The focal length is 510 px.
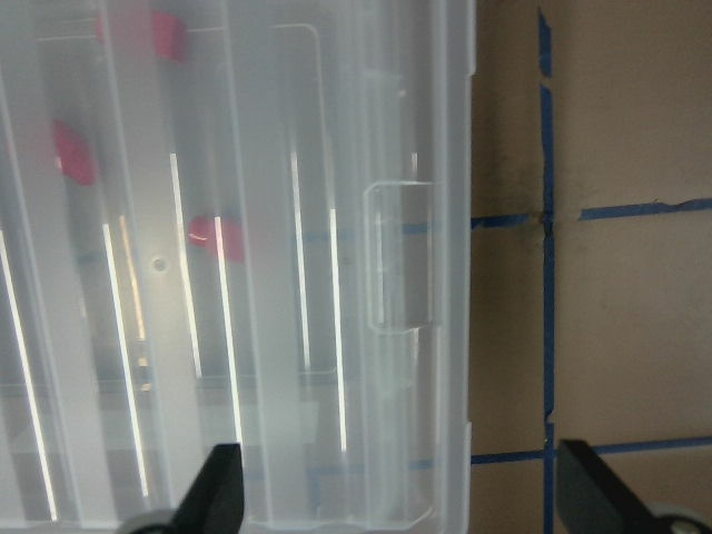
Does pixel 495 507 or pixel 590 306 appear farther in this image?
pixel 495 507

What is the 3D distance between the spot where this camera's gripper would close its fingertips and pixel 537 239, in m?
0.341

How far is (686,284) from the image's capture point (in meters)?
0.466

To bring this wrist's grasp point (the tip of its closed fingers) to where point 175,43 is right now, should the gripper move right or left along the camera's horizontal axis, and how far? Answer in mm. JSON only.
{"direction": "left", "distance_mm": 118}

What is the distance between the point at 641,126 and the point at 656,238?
0.100 metres

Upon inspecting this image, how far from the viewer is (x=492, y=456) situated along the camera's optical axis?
50.6 centimetres

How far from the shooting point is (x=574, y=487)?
133mm

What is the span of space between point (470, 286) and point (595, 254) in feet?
0.376

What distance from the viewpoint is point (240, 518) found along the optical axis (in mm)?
144

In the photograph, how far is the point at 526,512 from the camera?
1.712ft

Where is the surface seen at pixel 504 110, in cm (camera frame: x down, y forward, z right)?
(-12.8, 43.2, 11.9)

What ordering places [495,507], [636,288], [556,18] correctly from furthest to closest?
[495,507] > [636,288] > [556,18]

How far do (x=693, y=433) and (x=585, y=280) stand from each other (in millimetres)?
198

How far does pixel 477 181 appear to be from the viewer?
446mm

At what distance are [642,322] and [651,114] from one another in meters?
0.186

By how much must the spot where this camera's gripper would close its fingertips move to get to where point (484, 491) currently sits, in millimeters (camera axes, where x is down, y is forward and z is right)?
(169, 356, 111)

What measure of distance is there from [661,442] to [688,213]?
227 millimetres

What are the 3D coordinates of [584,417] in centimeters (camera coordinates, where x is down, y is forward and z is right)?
(14.9, 49.7, 21.5)

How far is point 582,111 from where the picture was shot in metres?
0.432

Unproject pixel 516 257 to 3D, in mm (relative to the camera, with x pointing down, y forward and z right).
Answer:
(-5, 461, 138)

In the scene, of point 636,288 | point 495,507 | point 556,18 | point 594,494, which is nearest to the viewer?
point 594,494

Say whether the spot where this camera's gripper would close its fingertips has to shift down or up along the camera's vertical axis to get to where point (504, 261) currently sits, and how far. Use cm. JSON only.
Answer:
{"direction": "up", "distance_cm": 6.1}

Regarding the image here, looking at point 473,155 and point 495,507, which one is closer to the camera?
point 473,155

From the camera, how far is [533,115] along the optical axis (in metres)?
0.432

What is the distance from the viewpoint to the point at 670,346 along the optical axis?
0.481 metres

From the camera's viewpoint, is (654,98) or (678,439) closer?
(654,98)

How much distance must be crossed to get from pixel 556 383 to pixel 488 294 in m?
0.112
